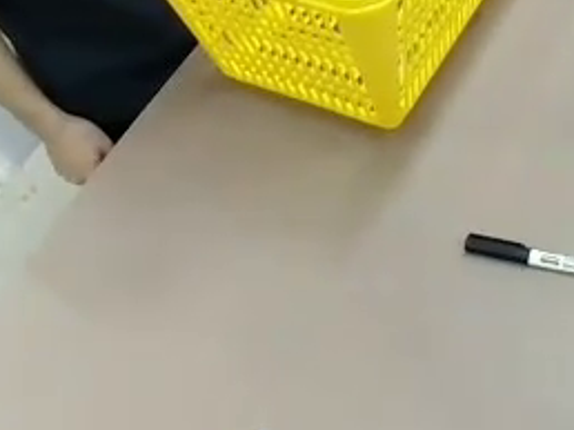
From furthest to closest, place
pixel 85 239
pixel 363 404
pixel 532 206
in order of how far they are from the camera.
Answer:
pixel 85 239, pixel 532 206, pixel 363 404

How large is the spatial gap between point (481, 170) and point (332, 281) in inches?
5.92

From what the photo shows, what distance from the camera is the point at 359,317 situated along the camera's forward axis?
0.592 metres

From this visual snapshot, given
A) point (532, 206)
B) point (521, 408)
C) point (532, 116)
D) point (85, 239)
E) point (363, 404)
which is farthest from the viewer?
point (85, 239)

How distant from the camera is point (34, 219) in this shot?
194.8cm

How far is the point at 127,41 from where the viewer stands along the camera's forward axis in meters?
0.905

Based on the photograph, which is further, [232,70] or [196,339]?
[232,70]

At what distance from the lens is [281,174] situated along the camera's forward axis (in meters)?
0.680

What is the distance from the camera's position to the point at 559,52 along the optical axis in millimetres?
678

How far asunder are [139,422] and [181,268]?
0.430 feet

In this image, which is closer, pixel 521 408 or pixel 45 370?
pixel 521 408

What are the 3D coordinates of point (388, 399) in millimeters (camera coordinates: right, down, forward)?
(68, 130, 552)

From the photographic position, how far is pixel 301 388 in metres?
0.575

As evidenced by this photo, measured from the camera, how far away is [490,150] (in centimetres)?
64.0

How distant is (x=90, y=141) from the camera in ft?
3.011

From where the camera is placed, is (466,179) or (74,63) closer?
(466,179)

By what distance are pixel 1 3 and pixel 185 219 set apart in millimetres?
366

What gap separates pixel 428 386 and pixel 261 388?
0.122 metres

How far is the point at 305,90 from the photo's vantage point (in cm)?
68.1

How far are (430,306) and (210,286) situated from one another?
0.176m

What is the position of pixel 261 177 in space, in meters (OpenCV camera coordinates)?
(-0.022, -0.032, 0.685)

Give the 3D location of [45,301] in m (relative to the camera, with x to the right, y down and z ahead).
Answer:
(-0.210, 0.074, 0.674)

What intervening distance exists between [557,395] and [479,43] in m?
0.337
